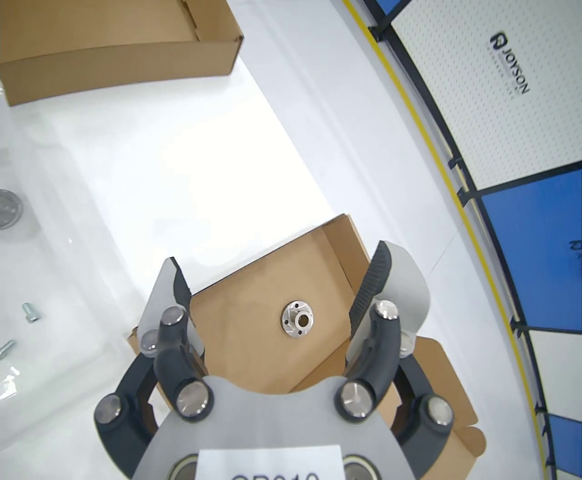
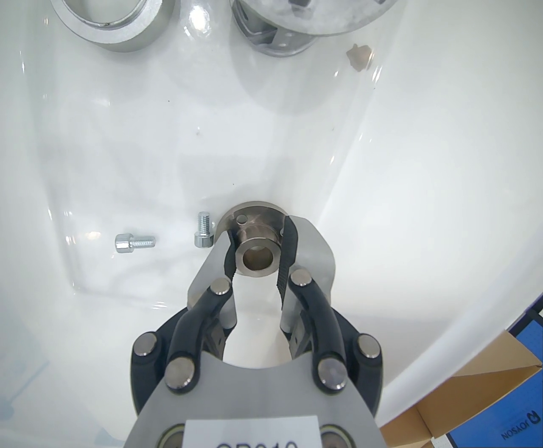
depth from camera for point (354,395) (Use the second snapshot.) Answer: 5.3 centimetres
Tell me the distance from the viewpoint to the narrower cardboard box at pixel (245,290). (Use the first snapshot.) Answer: 29.9 centimetres
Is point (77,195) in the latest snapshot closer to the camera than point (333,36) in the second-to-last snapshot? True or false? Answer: True
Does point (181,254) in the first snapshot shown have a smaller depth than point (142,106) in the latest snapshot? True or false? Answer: False
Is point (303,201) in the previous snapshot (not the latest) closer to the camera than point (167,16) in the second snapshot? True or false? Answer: False
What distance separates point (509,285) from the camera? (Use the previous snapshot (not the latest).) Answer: 146.9 centimetres
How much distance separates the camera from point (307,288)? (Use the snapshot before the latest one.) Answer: 33.3 centimetres
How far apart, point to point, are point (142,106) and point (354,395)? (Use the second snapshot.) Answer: 15.1 centimetres
